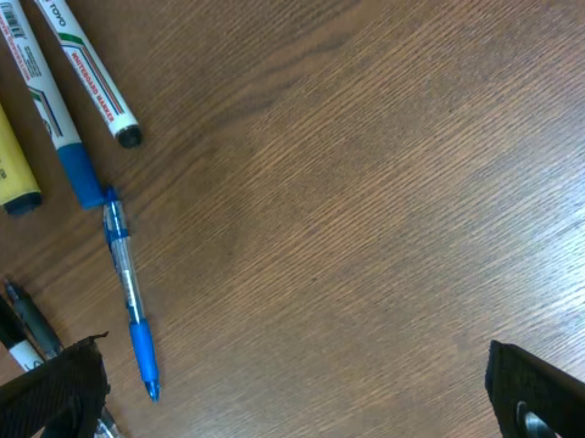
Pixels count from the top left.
distance camera the spot at pixel (193, 189)
Use centimeters. Round it.
roughly 24 cm
Which is closer: the spot at pixel (171, 308), the spot at pixel (338, 71)?
the spot at pixel (338, 71)
Please compute the straight-line distance between the spot at pixel (343, 319) and the spot at pixel (149, 54). Use centimeters. Round it.
roughly 20 cm
Depth to the spot at pixel (321, 150), please. Use centimeters. Round it.
roughly 22 cm
